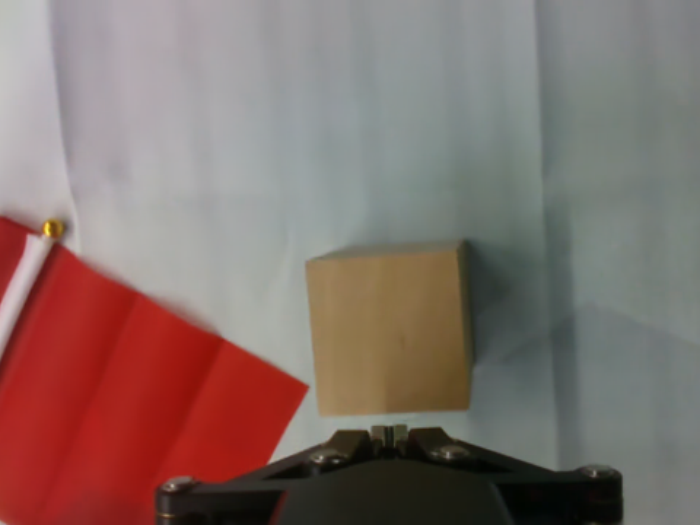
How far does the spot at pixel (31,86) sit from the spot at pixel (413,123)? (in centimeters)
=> My estimate is 18.0 centimeters.
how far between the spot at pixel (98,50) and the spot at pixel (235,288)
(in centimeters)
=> Straight line: 12.6 centimeters.
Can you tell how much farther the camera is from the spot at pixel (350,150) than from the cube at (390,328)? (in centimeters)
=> Around 5.2 centimeters deeper.
